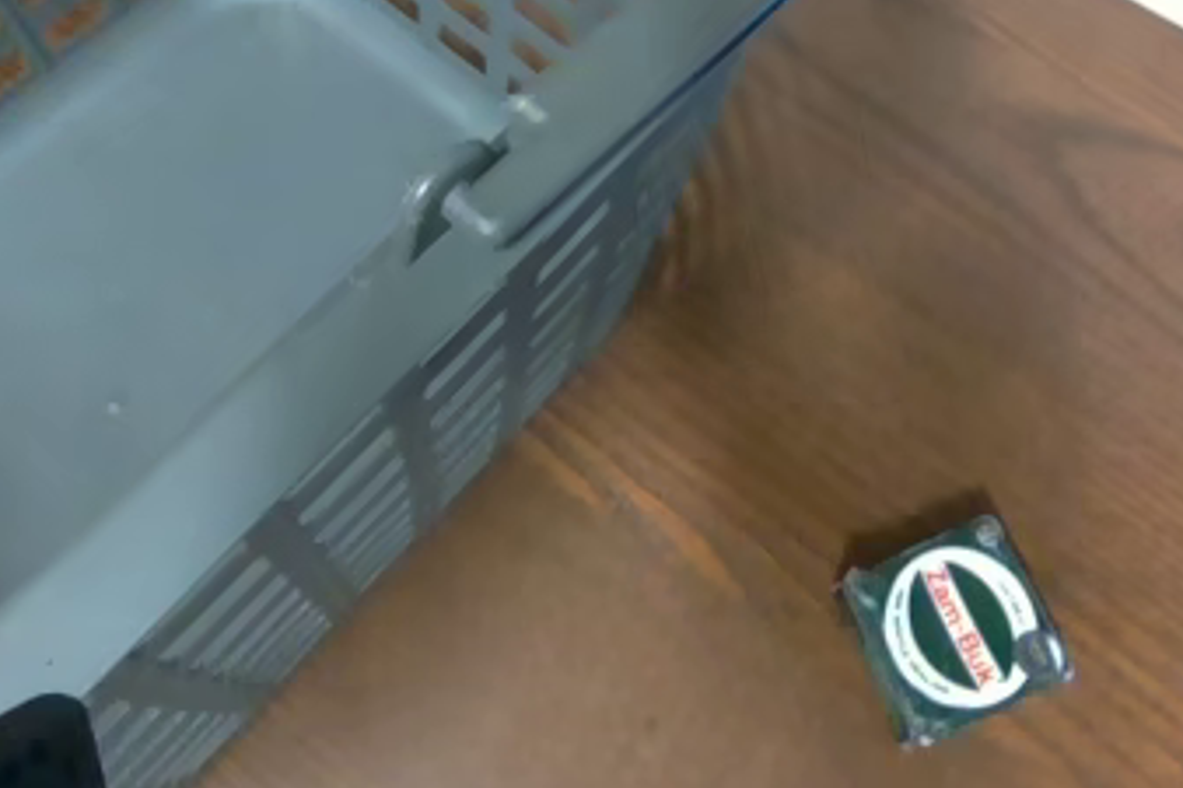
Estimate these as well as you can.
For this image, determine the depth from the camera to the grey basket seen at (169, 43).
0.48 m, roughly.
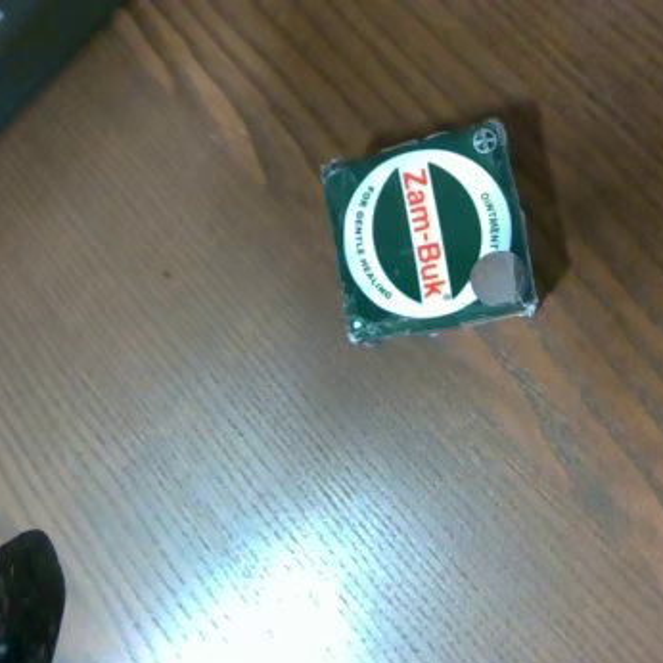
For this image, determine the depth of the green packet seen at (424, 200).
0.21 m, roughly.
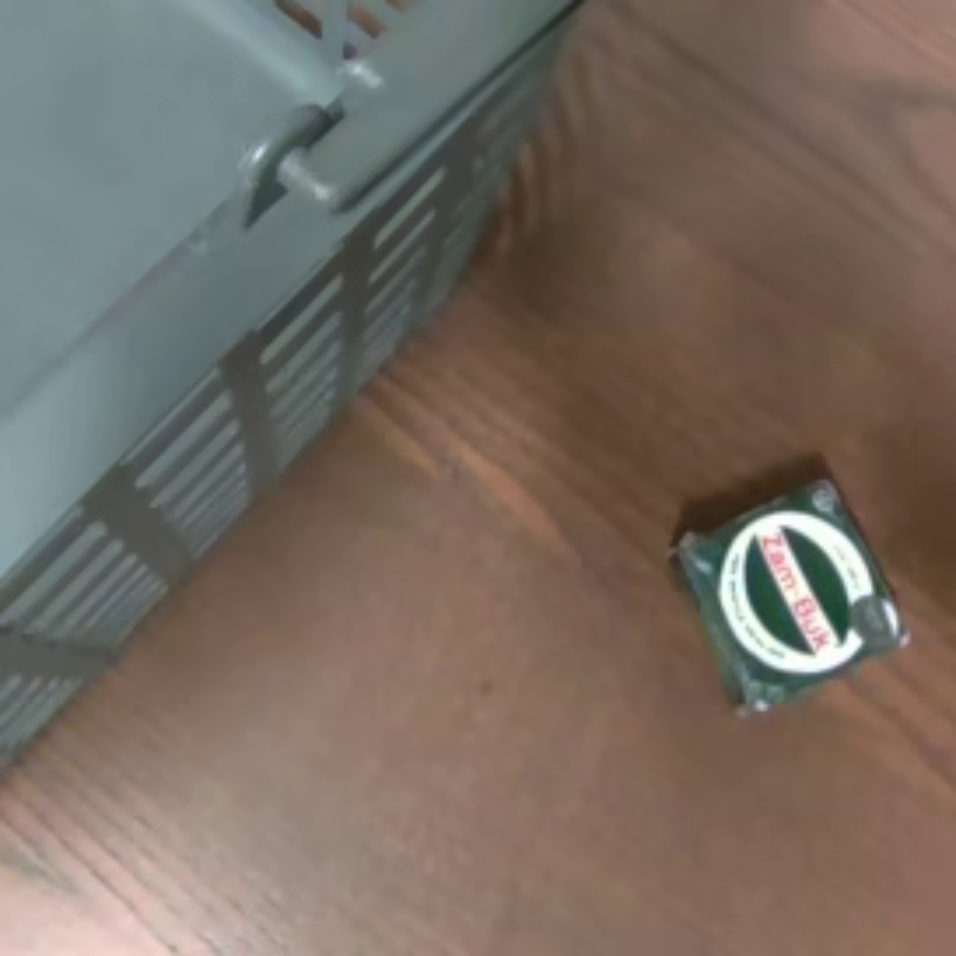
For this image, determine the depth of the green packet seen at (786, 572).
0.40 m, roughly.
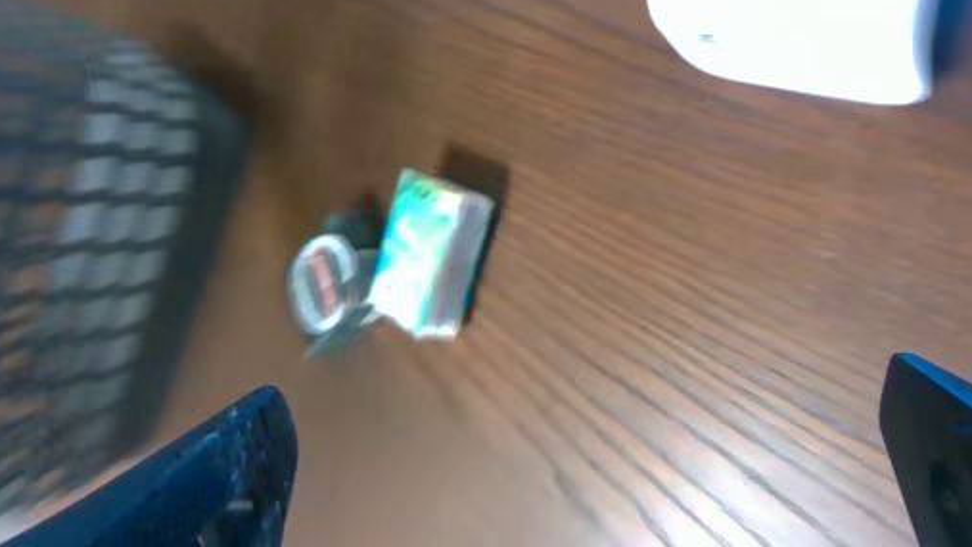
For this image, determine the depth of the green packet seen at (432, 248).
0.30 m, roughly.
